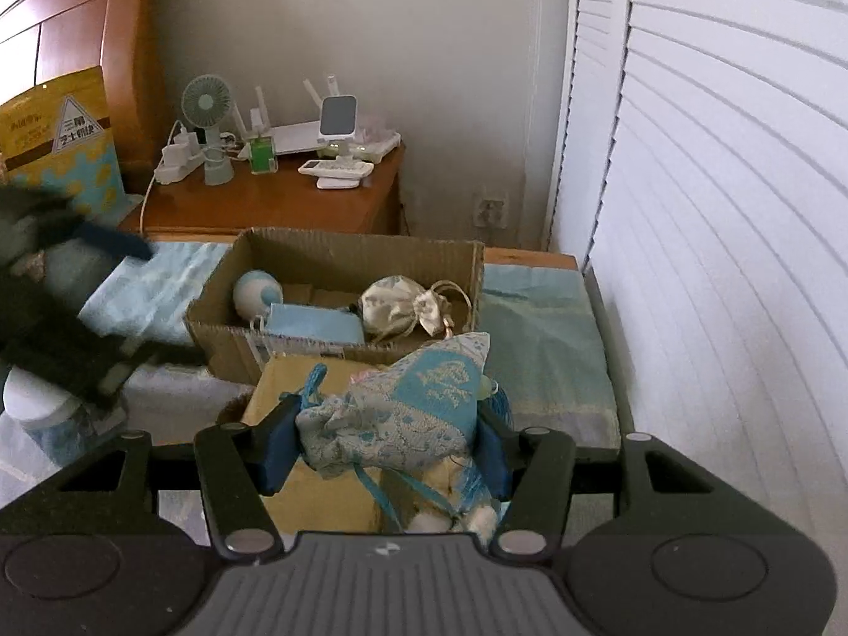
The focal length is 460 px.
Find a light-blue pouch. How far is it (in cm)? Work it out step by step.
Position in the image: (287, 319)
Endpoints: (266, 317), (362, 329)
Size in pixels = √((362 − 266)² + (329 − 317)²) = 97 px
True size ≈ 7.9 cm
Distance from the camera = focal length × true size ÷ size in pixels = 460 × 7.9 ÷ 97 = 37.5 cm
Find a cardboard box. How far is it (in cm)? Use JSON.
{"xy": [322, 269], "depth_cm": 44.4}
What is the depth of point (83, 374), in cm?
14.1
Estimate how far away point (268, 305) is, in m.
0.39
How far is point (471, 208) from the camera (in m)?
1.07
